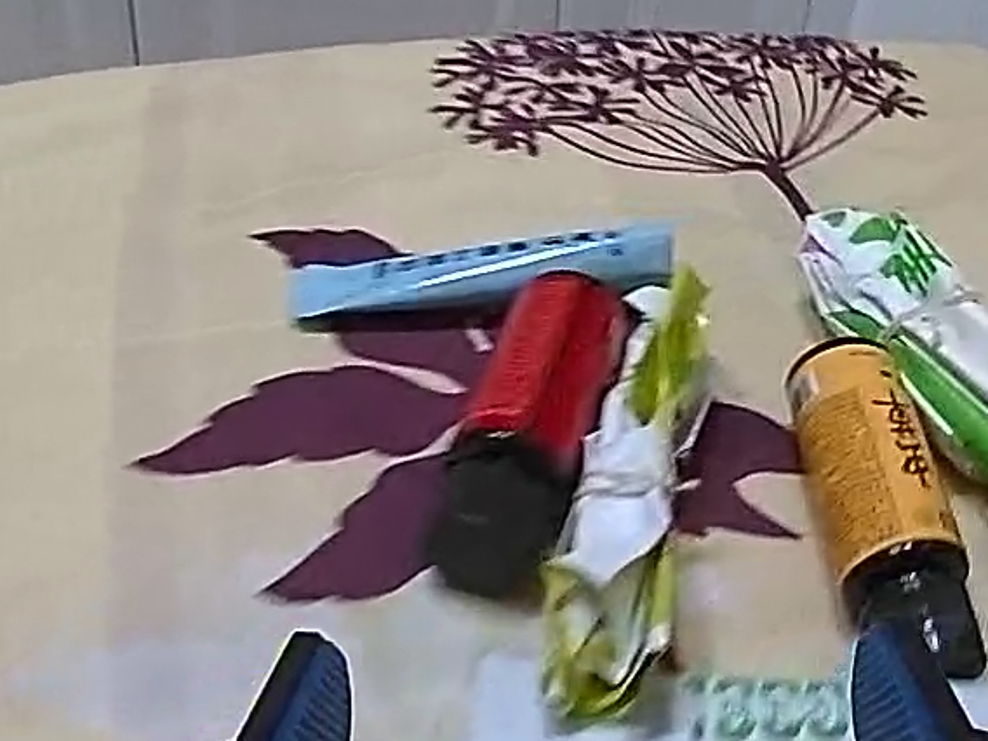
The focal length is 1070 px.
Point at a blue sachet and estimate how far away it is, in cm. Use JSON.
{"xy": [482, 270], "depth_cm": 23.6}
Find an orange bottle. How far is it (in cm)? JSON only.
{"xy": [882, 491], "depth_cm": 18.1}
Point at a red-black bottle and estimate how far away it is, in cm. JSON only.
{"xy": [526, 421], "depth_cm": 18.3}
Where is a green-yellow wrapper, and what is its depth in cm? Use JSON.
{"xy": [630, 517], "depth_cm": 17.5}
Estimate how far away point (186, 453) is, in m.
0.20
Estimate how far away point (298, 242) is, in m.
0.26
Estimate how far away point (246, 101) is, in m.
0.31
